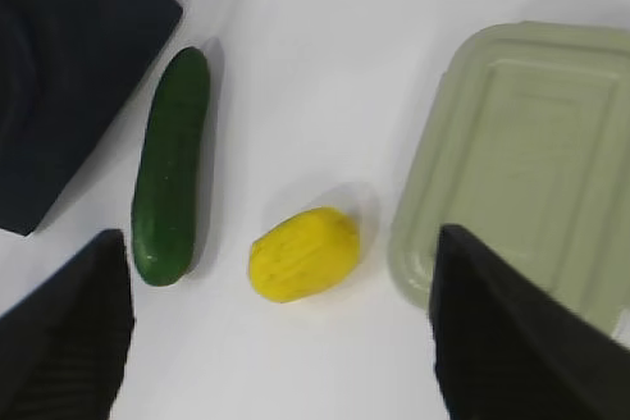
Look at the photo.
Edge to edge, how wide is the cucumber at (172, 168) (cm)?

4.1 centimeters

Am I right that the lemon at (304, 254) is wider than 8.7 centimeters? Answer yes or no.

no

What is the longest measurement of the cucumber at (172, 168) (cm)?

17.3 centimeters

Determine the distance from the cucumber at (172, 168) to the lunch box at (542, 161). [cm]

24.9 centimeters

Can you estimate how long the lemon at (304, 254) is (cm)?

6.6 centimeters

